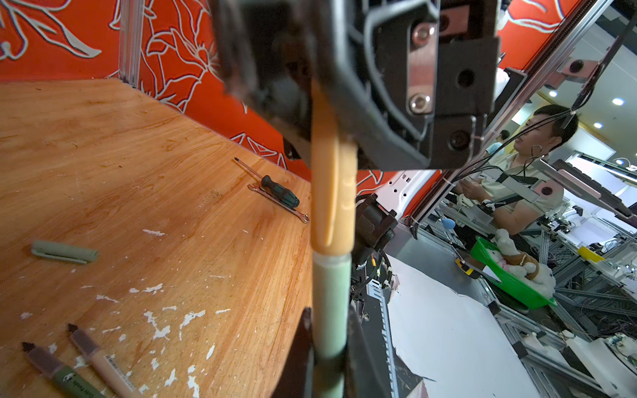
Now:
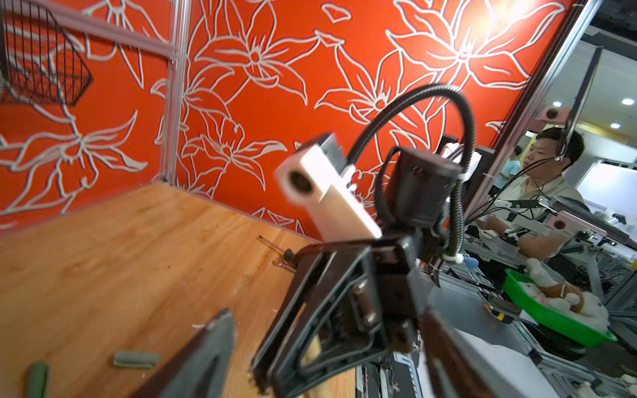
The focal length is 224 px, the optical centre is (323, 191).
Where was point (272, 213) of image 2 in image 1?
[252, 142]
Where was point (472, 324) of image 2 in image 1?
[443, 274]
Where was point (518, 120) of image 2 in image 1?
[537, 70]
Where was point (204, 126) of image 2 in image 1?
[176, 17]
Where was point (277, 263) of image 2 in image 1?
[253, 188]
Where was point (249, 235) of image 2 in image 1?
[223, 155]
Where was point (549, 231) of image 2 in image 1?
[533, 198]
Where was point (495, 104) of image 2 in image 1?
[519, 46]
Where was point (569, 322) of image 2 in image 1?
[522, 287]
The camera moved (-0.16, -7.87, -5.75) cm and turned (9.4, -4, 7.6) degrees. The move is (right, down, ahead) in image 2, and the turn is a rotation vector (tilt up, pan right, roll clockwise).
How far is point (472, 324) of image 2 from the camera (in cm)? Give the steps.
In image 1: (443, 274)
Lens distortion: small, but non-square pixels can throw off triangulation
Estimated depth ≈ 64.7 cm
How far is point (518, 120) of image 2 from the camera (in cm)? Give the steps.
In image 1: (537, 70)
Lens distortion: small, but non-square pixels can throw off triangulation
Estimated depth ≈ 62.5 cm
